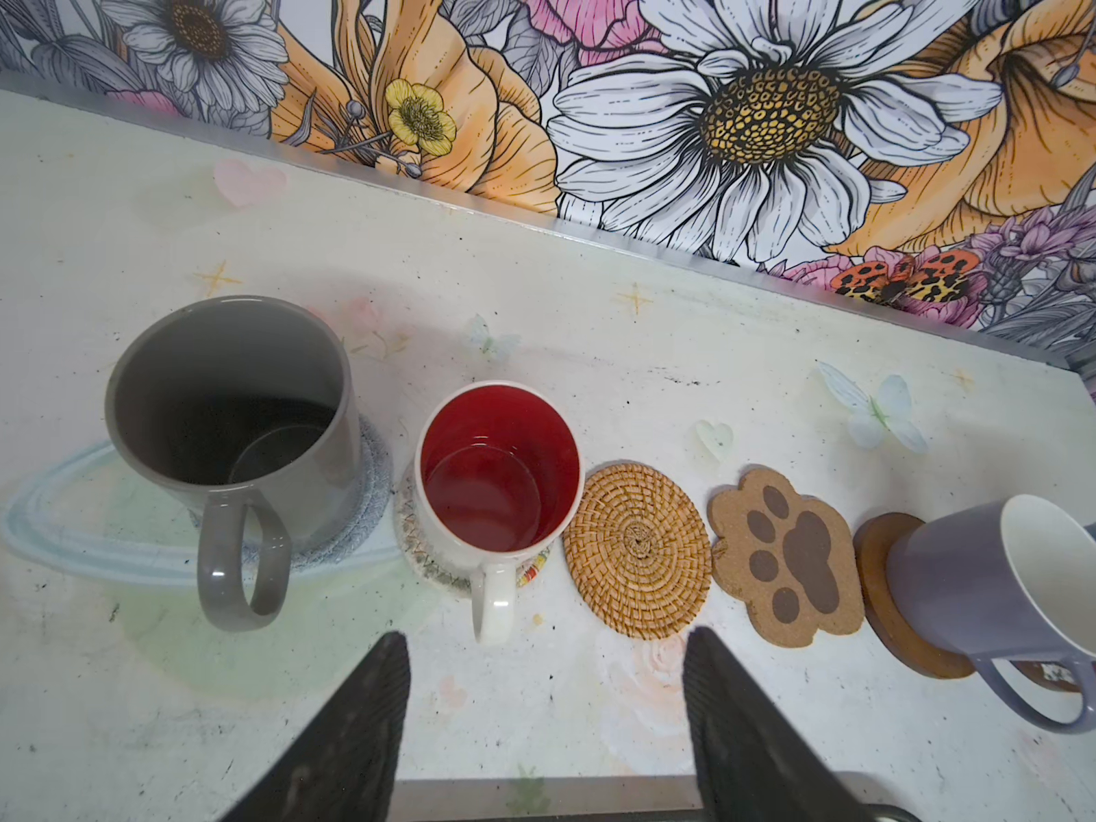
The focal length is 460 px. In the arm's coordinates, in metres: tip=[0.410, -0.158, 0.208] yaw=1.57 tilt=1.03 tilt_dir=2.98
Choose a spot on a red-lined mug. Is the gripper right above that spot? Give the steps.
Red-lined mug: at (499, 477)
Where the gripper would land: (455, 686)
Error right in the picture ≈ 0.017 m
Error up in the picture ≈ 0.110 m
Picture right, in the arm's axes = (cos(yaw), sin(yaw)) = (cos(1.57), sin(1.57)) = (0.001, 1.000)
Picture up, in the arm's axes = (-sin(yaw), cos(yaw)) = (-1.000, 0.001)
Move = error right × picture right + error up × picture up = 0.017 × (0.001, 1.000) + 0.110 × (-1.000, 0.001) = (-0.110, 0.017) m
New position = tip + move = (0.410, -0.158) + (-0.110, 0.017) = (0.300, -0.141) m
Length of the move = √((-0.110)² + 0.017²) = 0.111 m
Lined up (within 0.02 m)? 0.111 ≥ 0.02, so no
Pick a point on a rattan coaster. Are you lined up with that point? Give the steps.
Rattan coaster: at (636, 549)
Where the gripper would land: (455, 686)
Error right in the picture ≈ 0.113 m
Error up in the picture ≈ 0.073 m
Picture right, in the arm's axes = (cos(yaw), sin(yaw)) = (cos(1.57), sin(1.57)) = (0.001, 1.000)
Picture up, in the arm's axes = (-sin(yaw), cos(yaw)) = (-1.000, 0.001)
Move = error right × picture right + error up × picture up = 0.113 × (0.001, 1.000) + 0.073 × (-1.000, 0.001) = (-0.073, 0.113) m
New position = tip + move = (0.410, -0.158) + (-0.073, 0.113) = (0.337, -0.045) m
Length of the move = √((-0.073)² + 0.113²) = 0.135 m
Lined up (within 0.02 m)? 0.135 ≥ 0.02, so no
